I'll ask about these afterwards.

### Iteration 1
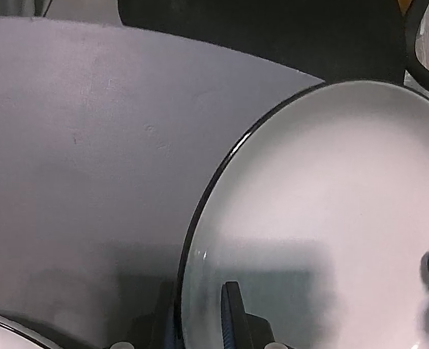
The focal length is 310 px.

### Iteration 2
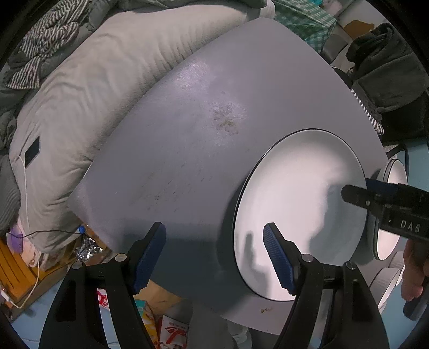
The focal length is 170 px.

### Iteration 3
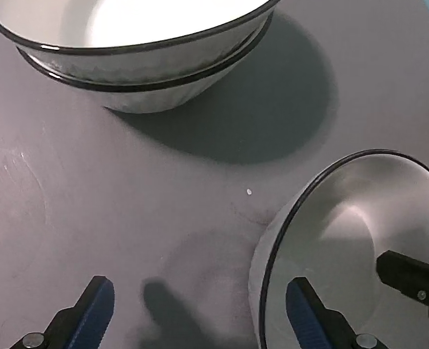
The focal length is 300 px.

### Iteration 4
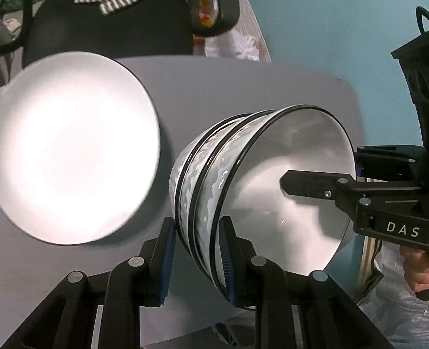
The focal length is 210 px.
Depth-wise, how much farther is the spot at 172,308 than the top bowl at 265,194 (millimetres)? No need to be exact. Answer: 76 mm farther.
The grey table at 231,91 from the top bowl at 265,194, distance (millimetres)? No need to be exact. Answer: Estimated: 159 mm.
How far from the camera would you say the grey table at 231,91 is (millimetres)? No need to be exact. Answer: Approximately 248 mm.
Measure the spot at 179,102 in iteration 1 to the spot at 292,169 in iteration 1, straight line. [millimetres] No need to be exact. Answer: Approximately 56 mm.
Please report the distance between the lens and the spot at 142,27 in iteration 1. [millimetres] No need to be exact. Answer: 353 mm from the camera.
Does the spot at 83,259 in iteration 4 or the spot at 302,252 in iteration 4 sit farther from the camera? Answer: The spot at 83,259 in iteration 4 is further away.
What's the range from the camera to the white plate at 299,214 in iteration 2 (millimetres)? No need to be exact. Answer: Looks like 147 mm.
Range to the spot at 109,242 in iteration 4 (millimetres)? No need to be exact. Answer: 192 mm or so.
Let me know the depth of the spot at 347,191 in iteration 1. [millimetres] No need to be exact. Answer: Depth: 134 mm.
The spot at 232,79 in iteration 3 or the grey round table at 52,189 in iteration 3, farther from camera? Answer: I think the spot at 232,79 in iteration 3.
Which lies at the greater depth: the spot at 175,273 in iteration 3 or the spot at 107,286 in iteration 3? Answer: the spot at 175,273 in iteration 3
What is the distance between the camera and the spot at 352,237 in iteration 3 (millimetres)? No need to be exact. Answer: Depth: 143 mm.
